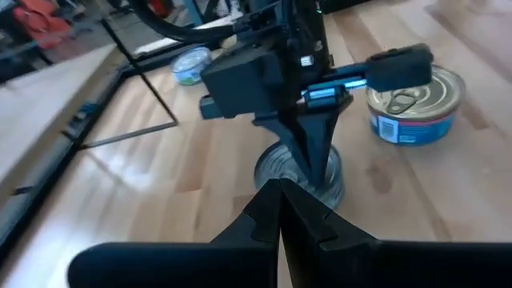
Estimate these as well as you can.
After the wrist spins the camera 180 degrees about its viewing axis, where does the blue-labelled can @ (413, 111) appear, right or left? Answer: left
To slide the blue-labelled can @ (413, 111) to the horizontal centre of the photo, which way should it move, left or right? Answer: left
